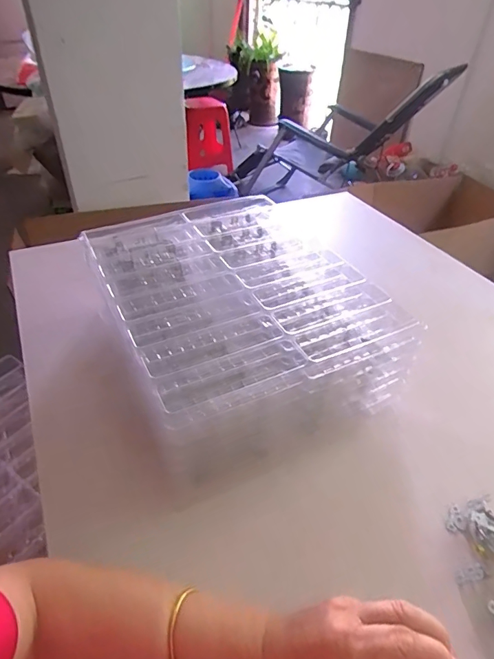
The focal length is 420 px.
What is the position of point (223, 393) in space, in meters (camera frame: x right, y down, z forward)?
(-0.026, 0.073, 0.483)

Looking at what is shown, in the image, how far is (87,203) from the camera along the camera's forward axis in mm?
2209

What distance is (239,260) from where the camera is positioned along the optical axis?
681mm

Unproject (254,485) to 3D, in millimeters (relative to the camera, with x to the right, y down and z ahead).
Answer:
(9, 200, 543)

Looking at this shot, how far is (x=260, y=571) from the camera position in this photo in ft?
1.692

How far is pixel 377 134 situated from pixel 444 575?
250.3cm

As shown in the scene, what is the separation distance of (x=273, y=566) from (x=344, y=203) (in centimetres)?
88.8

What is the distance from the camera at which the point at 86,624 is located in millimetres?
367

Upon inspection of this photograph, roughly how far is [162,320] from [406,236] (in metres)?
0.657

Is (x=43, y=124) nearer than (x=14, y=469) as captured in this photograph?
No

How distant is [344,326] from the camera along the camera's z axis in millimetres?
552

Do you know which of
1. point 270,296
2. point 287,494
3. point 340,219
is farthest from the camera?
point 340,219

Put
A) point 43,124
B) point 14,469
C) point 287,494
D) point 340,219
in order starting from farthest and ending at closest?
point 43,124 > point 340,219 > point 14,469 > point 287,494

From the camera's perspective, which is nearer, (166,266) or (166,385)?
(166,385)

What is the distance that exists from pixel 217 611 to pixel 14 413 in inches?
26.63

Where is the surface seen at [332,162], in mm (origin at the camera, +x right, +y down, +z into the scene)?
(533, -1038, 2638)

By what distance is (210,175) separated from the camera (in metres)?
2.432

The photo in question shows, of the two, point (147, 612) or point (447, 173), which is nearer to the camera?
point (147, 612)

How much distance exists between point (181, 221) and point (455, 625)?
0.659 metres

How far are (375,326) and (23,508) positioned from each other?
0.645m

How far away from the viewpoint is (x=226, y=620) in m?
0.367

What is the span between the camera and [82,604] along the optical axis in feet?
1.211

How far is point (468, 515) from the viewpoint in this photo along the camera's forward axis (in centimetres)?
50.2
